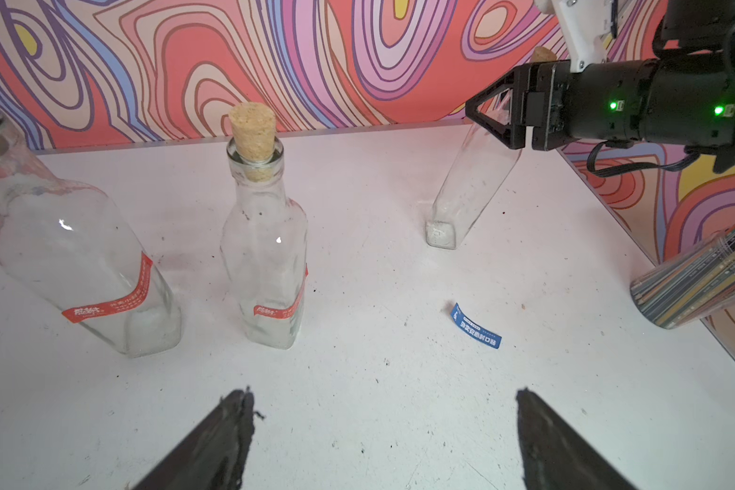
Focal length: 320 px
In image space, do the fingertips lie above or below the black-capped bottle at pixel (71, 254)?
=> Below.
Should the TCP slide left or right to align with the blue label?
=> right
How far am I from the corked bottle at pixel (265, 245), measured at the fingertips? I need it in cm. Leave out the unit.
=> 14.7
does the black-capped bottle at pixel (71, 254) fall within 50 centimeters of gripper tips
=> Yes.
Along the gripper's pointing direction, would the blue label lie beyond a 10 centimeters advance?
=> Yes.
